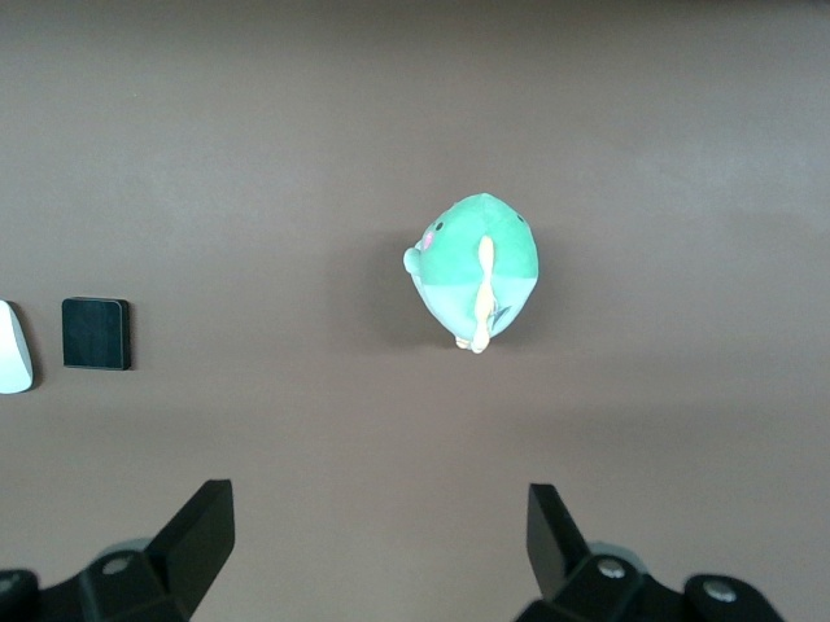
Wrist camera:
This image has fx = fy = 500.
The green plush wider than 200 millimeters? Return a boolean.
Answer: False
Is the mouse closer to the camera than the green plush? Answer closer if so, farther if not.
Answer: farther
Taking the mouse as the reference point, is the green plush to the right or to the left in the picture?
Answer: right
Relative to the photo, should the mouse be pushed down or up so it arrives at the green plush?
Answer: up
